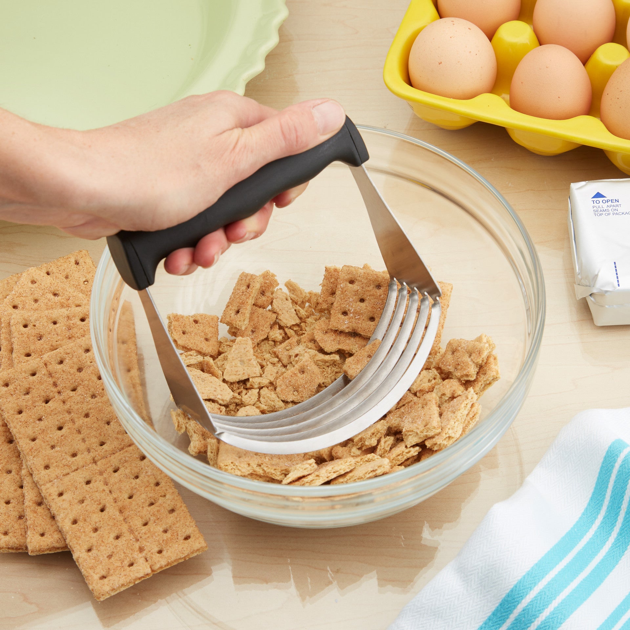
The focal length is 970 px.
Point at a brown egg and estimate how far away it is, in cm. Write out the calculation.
Location: (452, 60)
Edges: (410, 50), (496, 70)
Apparent size = √((496 - 410)² + (70 - 50)²) = 88 px
Physical size ≈ 4.8 cm
Depth = focal length × physical size / apparent size = 970 × 4.8 / 88 = 52.9 cm
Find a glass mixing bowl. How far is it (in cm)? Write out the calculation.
Location: (301, 256)
Edges: (125, 426), (525, 234)
Apparent size = √((525 - 125)² + (426 - 234)²) = 444 px
Physical size ≈ 22.7 cm
Depth = focal length × physical size / apparent size = 970 × 22.7 / 444 = 49.6 cm
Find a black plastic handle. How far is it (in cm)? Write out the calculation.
Location: (232, 205)
Edges: (116, 266), (360, 135)
Apparent size = √((360 - 116)² + (266 - 135)²) = 277 px
Physical size ≈ 11.6 cm
Depth = focal length × physical size / apparent size = 970 × 11.6 / 277 = 40.6 cm
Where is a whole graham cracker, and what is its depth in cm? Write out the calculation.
Location: (87, 466)
Edges: (32, 362), (149, 574)
Apparent size = √((149 - 32)² + (574 - 362)²) = 242 px
Physical size ≈ 10.9 cm
Depth = focal length × physical size / apparent size = 970 × 10.9 / 242 = 43.7 cm
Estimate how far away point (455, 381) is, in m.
0.452
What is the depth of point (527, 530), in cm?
41.0
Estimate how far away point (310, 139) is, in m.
0.413
